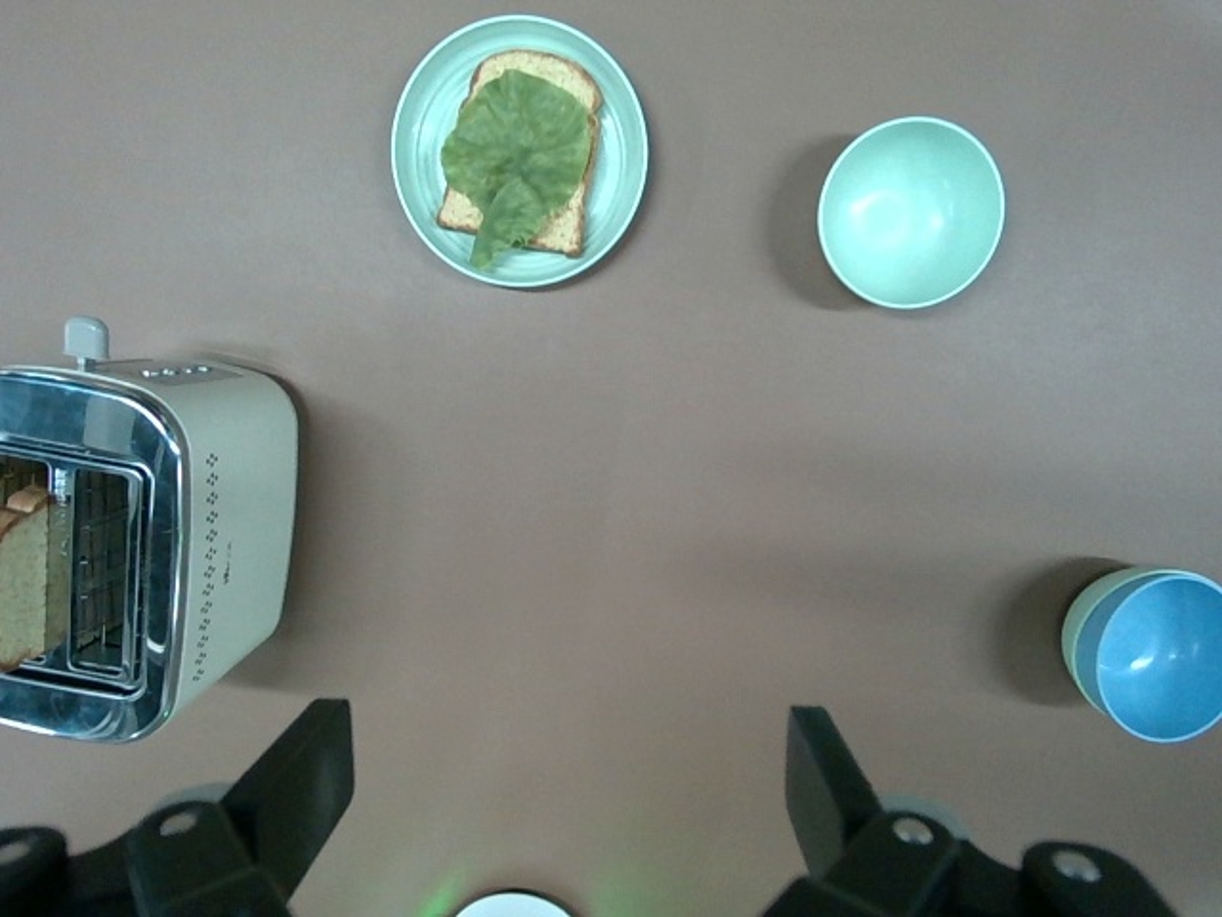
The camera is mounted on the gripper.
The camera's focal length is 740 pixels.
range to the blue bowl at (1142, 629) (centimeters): 62.5
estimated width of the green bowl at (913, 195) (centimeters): 13.3
